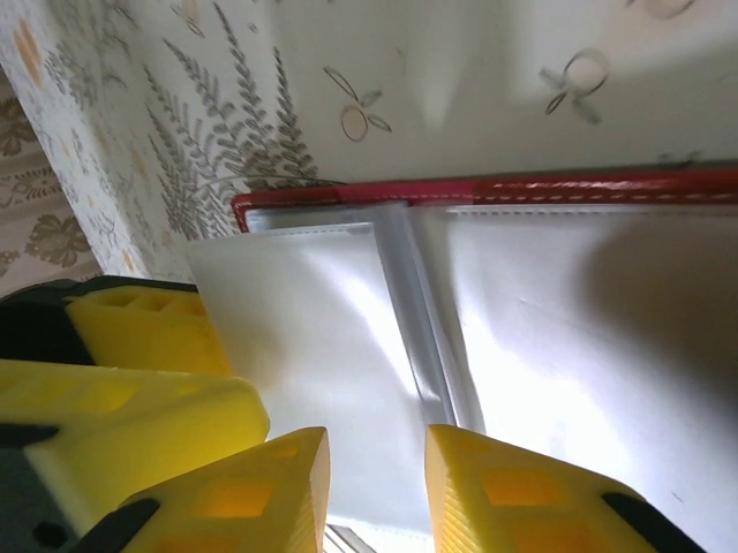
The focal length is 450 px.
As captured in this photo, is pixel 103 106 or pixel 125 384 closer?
pixel 125 384

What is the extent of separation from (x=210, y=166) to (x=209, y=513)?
0.448 feet

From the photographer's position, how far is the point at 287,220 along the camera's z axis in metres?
0.132

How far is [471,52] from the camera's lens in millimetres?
74

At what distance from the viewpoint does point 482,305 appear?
0.306ft

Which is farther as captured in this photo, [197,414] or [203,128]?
[203,128]

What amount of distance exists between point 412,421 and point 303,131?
7.8 cm

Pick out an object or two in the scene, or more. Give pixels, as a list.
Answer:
- clear pockets [347, 334]

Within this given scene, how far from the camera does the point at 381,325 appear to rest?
0.100 m

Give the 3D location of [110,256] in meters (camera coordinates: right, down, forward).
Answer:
(-0.256, -0.019, 0.436)

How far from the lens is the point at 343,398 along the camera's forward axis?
11.2cm

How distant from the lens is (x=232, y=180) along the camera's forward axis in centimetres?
16.1

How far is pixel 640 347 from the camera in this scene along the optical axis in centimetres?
7.3

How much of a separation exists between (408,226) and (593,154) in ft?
0.127

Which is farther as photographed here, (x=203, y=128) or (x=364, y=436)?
(x=203, y=128)

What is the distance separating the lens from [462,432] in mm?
84

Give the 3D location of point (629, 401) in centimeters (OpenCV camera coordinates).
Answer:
(4.5, 2.2, 7.9)
